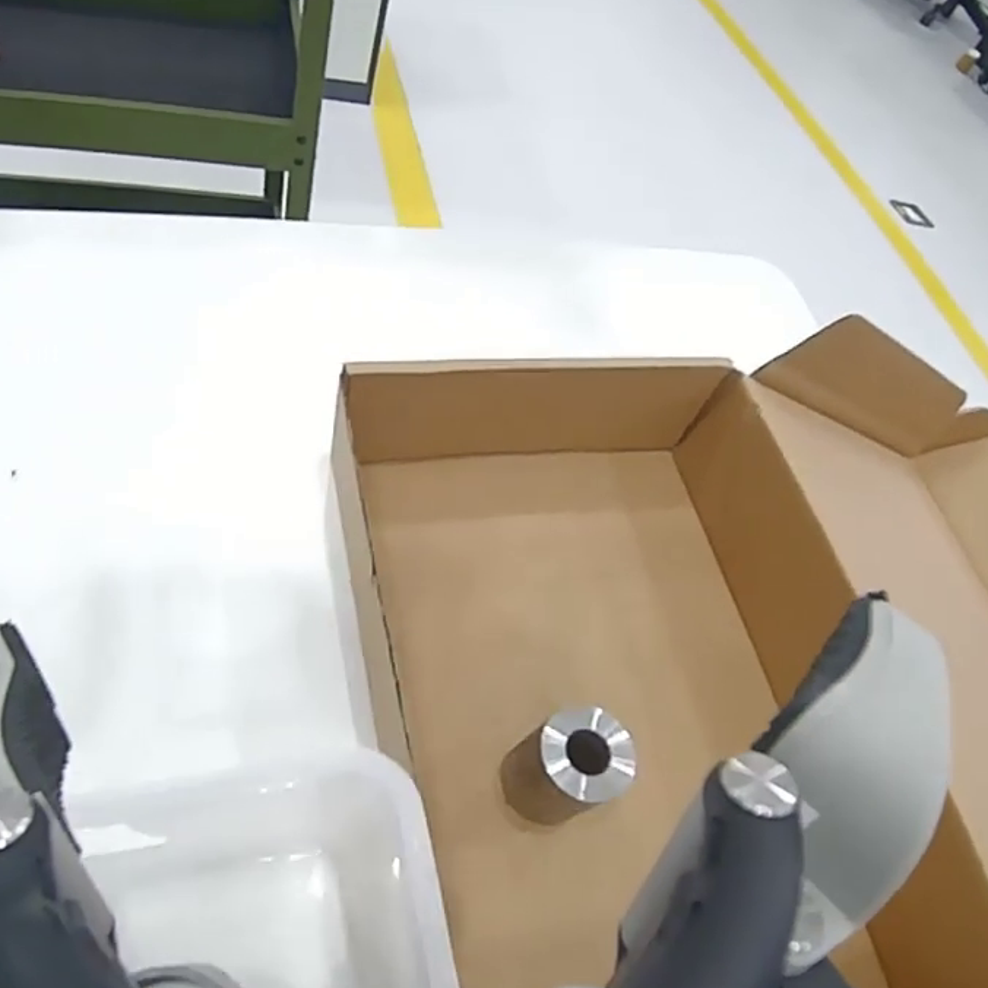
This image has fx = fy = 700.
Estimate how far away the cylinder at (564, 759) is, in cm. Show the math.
True size ≈ 3.5 cm
Edges: (547, 719), (586, 808)
Size in the image = √((586 − 547)² + (808 − 719)²) = 97 px
Depth = focal length × true size ÷ size in the image = 700 × 3.5 ÷ 97 = 25.3 cm
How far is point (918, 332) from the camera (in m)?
1.590
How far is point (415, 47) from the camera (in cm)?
184.7
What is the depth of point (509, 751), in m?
0.309
